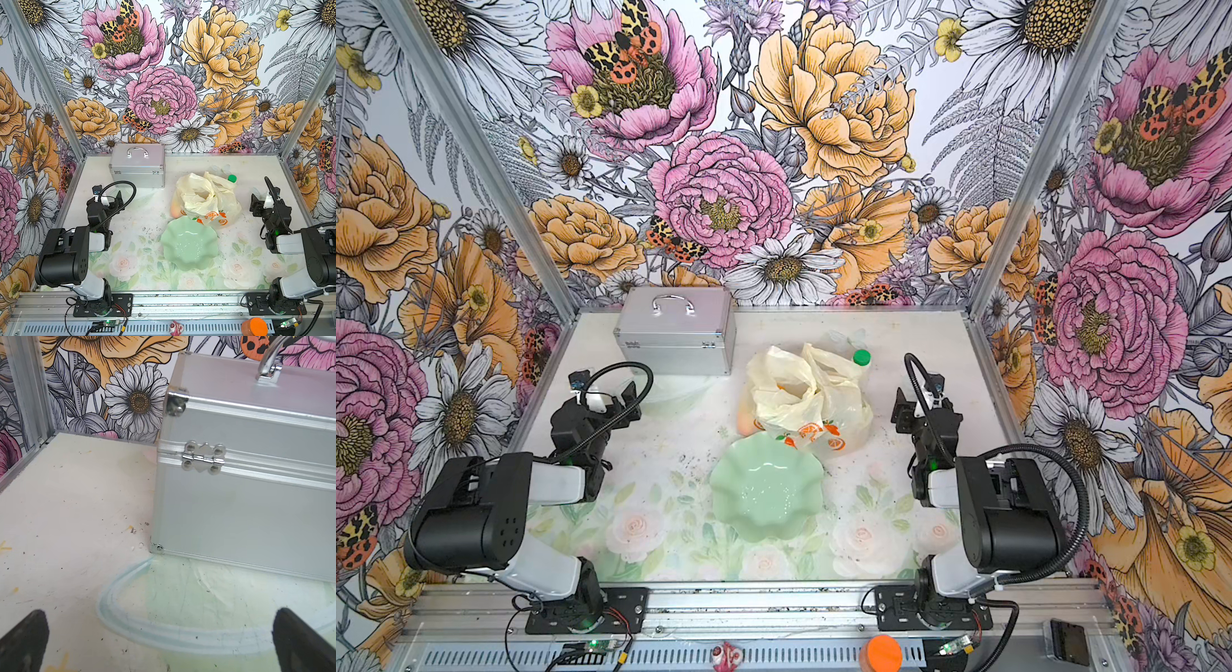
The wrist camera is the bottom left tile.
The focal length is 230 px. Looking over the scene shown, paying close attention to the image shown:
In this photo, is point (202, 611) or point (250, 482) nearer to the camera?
point (250, 482)

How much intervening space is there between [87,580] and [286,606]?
0.195 metres

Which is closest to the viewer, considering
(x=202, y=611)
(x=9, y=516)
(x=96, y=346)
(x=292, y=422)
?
(x=292, y=422)

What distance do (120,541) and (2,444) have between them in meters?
0.279

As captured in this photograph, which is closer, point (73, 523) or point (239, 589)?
point (239, 589)

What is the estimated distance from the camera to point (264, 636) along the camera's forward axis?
0.211 m

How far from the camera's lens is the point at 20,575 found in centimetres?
22.2

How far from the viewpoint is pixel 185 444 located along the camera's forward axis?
172 millimetres

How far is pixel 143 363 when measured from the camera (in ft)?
1.254

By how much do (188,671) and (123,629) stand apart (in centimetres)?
5.9

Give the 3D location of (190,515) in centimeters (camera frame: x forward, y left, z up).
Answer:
(21.6, -2.1, -0.9)

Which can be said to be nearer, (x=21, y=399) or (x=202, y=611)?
(x=202, y=611)

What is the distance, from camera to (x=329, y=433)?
15.8 centimetres

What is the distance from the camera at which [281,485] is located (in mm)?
186

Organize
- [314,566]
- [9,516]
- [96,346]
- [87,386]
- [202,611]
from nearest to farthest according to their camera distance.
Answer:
[202,611], [314,566], [9,516], [96,346], [87,386]

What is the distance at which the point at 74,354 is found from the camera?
382 mm

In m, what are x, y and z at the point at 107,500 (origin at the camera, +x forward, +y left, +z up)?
(0.309, 0.082, 0.006)

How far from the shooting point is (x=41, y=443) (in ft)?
1.473

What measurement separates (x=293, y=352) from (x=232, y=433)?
0.304 metres

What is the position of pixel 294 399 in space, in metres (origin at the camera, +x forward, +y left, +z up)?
(0.176, -0.097, 0.075)

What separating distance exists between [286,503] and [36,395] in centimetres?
43.5

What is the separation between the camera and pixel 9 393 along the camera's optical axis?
37.1cm

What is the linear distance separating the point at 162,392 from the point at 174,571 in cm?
30.3
